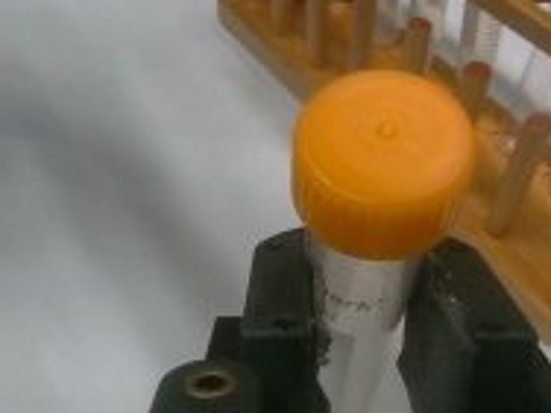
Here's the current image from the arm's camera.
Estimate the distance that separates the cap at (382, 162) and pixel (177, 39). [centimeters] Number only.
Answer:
31.1
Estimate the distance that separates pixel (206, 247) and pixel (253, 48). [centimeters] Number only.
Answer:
12.5
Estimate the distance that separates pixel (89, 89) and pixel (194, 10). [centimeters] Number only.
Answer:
8.3
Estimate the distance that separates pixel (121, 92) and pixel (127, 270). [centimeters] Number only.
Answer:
10.8
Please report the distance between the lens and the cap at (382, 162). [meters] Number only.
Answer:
0.056
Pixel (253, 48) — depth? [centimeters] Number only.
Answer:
33.5
